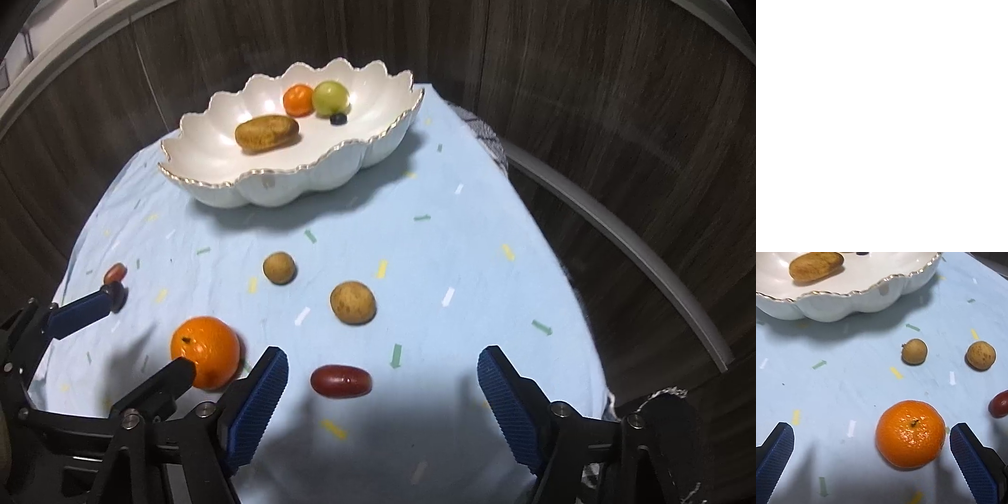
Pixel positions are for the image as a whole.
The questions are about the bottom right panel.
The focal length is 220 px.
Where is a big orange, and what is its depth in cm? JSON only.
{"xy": [910, 433], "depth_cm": 12.7}
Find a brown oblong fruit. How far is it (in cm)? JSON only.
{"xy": [816, 265], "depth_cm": 26.2}
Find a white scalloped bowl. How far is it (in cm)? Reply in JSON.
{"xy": [903, 265], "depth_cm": 29.0}
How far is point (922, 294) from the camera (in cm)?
26.0
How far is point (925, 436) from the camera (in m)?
0.126
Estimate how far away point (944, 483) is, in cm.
13.4
